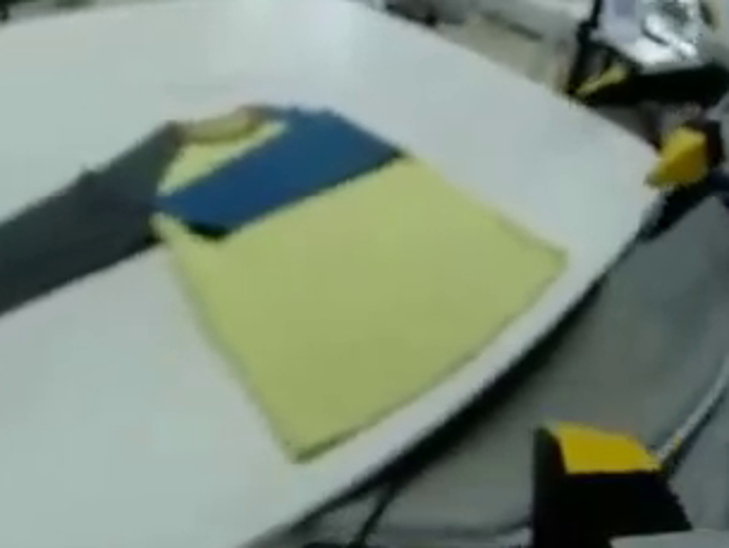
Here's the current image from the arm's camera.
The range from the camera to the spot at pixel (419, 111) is 770 millimetres.
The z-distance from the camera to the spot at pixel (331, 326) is 403 millimetres.
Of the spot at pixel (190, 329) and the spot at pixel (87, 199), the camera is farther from the spot at pixel (87, 199).
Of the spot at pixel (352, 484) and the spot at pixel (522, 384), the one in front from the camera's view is the spot at pixel (352, 484).
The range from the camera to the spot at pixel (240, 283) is 416 millimetres.
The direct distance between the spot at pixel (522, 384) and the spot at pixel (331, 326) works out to 178 millimetres.
